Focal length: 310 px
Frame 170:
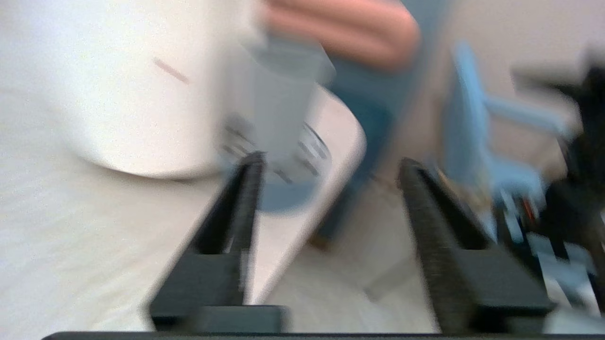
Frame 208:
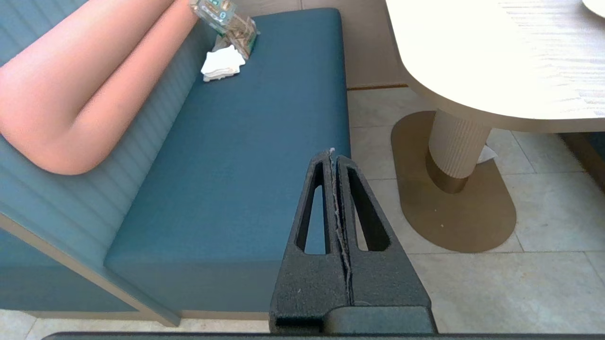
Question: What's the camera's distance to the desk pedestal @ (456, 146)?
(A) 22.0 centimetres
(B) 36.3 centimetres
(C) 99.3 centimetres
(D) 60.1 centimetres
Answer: C

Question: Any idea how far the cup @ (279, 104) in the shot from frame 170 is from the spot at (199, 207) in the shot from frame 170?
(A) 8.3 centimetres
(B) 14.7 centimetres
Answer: B

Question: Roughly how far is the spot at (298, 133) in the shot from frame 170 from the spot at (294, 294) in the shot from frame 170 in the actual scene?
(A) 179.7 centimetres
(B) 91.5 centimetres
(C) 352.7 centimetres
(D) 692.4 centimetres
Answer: B

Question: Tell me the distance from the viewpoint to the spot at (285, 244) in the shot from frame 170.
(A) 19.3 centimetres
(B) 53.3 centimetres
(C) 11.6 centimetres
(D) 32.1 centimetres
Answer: D

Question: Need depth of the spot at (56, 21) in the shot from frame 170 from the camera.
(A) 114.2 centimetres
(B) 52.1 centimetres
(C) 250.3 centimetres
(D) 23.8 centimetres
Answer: D

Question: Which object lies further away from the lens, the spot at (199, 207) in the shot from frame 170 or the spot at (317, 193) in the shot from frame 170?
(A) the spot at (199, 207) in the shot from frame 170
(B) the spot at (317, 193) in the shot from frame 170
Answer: B

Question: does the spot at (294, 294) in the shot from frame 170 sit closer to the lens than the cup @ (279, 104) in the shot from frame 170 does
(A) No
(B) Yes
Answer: A

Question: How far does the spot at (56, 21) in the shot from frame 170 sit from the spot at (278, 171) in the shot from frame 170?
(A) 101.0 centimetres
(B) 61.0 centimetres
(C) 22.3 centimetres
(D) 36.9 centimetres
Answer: C

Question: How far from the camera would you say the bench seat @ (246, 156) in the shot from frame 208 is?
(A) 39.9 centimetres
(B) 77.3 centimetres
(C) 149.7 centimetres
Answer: B

